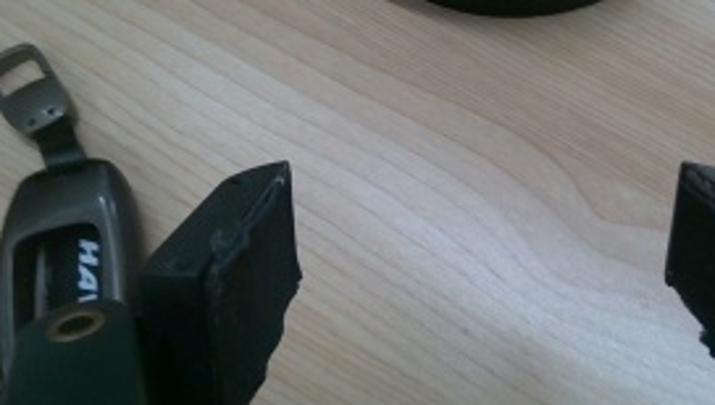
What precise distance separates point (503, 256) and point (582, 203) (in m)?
0.032

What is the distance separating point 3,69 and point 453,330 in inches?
7.46

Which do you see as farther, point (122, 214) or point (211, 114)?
point (211, 114)

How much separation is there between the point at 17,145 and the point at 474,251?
0.163 m

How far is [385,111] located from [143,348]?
144 mm

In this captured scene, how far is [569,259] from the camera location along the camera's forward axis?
174 millimetres

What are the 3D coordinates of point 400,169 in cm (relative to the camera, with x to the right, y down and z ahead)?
(1.5, -1.1, 19.2)

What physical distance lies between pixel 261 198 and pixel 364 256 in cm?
10.0

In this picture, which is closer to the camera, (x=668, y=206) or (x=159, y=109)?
(x=668, y=206)

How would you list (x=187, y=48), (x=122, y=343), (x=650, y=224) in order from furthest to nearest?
(x=187, y=48) → (x=650, y=224) → (x=122, y=343)

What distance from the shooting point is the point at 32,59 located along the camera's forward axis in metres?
0.228

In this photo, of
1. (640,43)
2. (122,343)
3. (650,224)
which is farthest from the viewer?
(640,43)

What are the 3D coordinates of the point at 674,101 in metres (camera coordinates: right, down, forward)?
(0.112, -0.035, 0.187)

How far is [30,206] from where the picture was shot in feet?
0.605

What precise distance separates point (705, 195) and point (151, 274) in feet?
0.255

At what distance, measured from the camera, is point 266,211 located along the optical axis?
8.6cm

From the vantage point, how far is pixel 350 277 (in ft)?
0.598

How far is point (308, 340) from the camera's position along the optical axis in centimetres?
17.8

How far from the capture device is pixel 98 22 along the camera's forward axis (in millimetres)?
231

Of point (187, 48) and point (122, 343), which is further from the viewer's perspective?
point (187, 48)

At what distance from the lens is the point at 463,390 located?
0.546 feet

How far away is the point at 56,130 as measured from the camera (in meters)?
0.204

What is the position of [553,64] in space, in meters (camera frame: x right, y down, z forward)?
(0.071, -0.050, 0.198)
